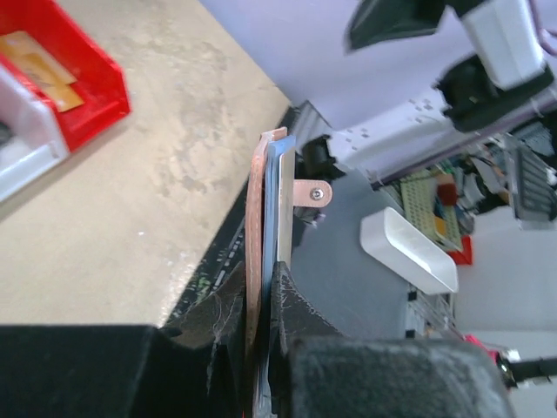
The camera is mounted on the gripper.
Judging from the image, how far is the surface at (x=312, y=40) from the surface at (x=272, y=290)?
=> Around 31.3 inches, point to point.
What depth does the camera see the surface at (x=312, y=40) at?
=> Roughly 30.6 inches.
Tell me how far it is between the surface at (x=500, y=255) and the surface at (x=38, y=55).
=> It's about 132.4 inches.
